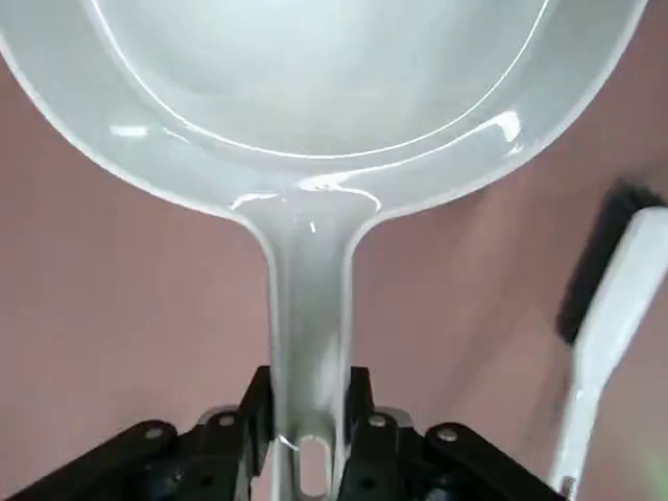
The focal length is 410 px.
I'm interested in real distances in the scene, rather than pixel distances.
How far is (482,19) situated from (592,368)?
31.5cm

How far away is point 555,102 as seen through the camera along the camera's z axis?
0.459 feet

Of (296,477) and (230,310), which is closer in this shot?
(296,477)

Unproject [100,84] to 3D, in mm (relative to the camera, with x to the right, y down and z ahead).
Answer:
(-91, -67, 155)

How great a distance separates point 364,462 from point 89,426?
2.015 feet

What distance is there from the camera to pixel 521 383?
415mm

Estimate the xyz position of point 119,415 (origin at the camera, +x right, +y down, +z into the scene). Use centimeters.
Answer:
(-28.9, 21.4, 53.7)

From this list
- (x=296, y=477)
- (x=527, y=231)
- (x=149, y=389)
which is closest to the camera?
(x=296, y=477)

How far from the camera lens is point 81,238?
0.440 m

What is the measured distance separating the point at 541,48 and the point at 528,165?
0.656ft

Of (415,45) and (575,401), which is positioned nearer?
(415,45)

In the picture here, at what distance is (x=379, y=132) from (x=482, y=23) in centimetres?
5.7

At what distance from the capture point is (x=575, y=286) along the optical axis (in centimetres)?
36.7

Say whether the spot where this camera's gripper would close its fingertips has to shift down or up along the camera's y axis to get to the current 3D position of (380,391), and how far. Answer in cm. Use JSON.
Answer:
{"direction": "down", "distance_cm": 10.0}

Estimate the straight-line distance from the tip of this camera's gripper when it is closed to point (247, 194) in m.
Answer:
0.079

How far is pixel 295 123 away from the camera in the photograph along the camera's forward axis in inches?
6.82

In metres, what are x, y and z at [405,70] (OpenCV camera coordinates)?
(0.029, -0.077, 0.167)

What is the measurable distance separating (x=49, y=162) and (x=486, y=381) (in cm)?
50.5

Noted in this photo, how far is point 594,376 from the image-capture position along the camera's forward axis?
34.8cm

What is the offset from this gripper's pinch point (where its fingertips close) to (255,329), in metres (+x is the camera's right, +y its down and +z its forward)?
(-0.081, 0.030, 0.290)

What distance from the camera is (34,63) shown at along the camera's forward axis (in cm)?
13.5

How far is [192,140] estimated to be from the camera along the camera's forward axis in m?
0.170

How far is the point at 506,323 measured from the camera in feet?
1.286

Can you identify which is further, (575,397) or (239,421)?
(575,397)

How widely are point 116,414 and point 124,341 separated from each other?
4.99 inches

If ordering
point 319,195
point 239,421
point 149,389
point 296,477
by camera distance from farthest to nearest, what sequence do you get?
point 149,389
point 319,195
point 296,477
point 239,421

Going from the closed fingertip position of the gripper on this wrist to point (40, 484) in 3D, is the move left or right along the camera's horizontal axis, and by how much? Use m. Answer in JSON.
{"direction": "left", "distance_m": 0.054}
